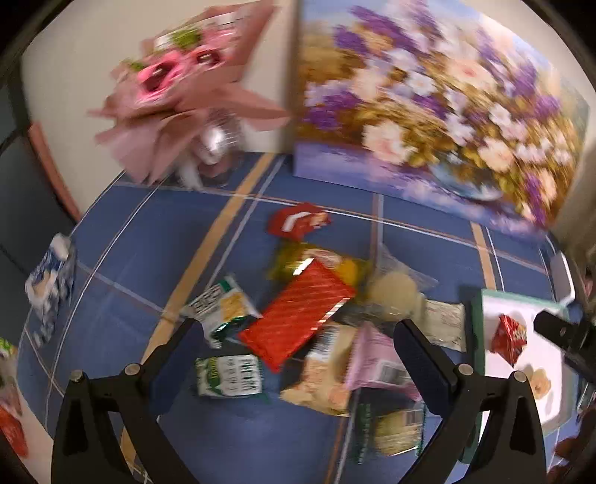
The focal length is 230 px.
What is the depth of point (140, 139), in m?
0.238
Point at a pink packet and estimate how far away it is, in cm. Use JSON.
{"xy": [375, 363], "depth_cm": 17.1}
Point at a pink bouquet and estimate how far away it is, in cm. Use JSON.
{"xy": [177, 98], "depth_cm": 20.0}
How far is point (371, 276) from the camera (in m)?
0.250
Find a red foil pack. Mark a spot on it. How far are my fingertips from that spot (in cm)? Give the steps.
Where the fingertips would meet: at (296, 314), depth ≈ 13.1 cm
Red foil pack: at (317, 293), depth ≈ 23.2 cm
Forward = object depth - fingertip depth = 23.2 - 13.1 = 10.1 cm
Right of the fingertips ≈ 2.1 cm
Down from the fingertips ≈ 0.4 cm
Total distance = √(forward² + right² + down²) = √(10.1² + 2.1² + 0.4²) = 10.3 cm
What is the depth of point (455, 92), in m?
0.216
